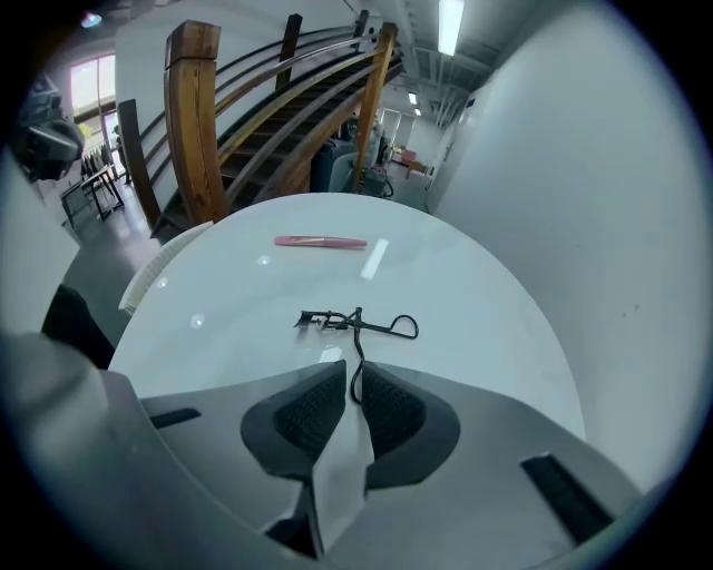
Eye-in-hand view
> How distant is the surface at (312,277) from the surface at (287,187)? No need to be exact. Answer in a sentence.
Measured point to point, the surface at (287,187) and the surface at (312,277) are 1414 millimeters apart.
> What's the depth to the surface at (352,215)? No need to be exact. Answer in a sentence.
The distance between the camera and the surface at (352,215) comes out to 271 millimeters.
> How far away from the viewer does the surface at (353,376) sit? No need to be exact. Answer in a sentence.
Relative to the camera, the surface at (353,376) sits at a depth of 118 millimeters.
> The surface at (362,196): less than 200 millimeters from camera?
no
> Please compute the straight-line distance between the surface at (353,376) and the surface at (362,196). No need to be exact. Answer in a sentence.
The distance separating the surface at (353,376) and the surface at (362,196) is roughly 335 millimeters.
